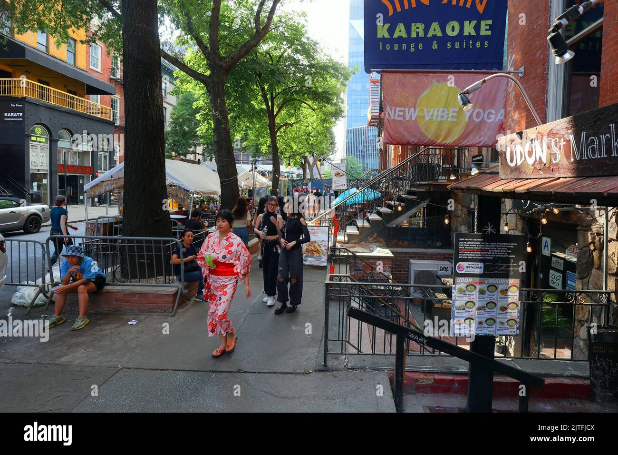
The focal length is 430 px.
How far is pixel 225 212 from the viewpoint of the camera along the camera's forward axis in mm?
5484

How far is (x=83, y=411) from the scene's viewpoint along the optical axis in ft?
13.2

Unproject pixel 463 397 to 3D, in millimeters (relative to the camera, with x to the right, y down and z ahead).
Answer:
(1843, 2019, 5102)

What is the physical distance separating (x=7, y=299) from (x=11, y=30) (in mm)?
9222

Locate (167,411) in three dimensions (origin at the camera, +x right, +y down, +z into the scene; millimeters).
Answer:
(-1336, 1730, 4031)

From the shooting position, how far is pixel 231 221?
564 cm

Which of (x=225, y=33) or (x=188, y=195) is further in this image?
(x=225, y=33)

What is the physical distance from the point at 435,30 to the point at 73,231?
1818 cm

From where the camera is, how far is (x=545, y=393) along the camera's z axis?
5105mm

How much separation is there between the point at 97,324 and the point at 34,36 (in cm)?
2905

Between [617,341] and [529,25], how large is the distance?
21.1 ft

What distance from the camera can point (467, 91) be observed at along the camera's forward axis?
6211 millimetres

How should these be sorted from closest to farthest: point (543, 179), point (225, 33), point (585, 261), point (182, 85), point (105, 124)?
point (543, 179) < point (585, 261) < point (225, 33) < point (182, 85) < point (105, 124)

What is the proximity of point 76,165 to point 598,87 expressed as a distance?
33778 mm

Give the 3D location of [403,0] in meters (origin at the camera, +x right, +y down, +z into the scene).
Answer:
(1.58, -3.78, 7.14)

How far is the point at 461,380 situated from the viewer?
5125 millimetres

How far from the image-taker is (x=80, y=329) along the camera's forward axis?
6102mm

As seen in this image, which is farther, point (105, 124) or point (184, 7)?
point (105, 124)

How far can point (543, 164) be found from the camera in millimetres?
4605

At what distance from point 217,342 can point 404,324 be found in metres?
4.55

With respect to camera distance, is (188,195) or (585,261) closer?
(585,261)

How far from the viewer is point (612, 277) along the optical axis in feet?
20.1

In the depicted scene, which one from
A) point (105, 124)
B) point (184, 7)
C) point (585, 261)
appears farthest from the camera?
point (105, 124)
